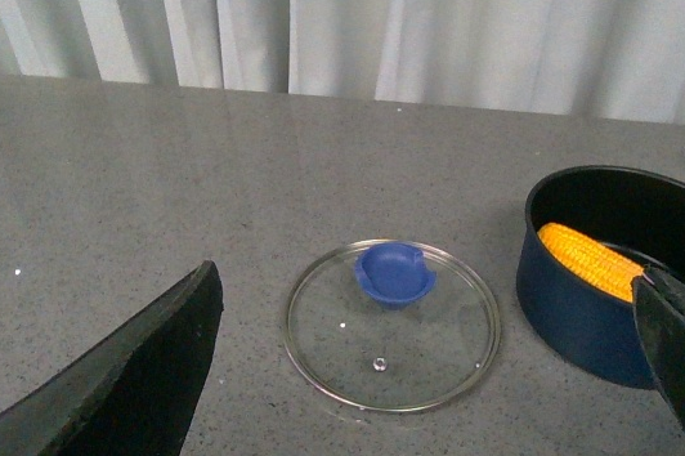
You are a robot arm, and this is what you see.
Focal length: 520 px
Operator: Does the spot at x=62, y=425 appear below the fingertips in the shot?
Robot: yes
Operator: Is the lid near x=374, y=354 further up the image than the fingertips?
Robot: no
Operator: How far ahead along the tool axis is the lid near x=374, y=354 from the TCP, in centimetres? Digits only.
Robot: 18.1
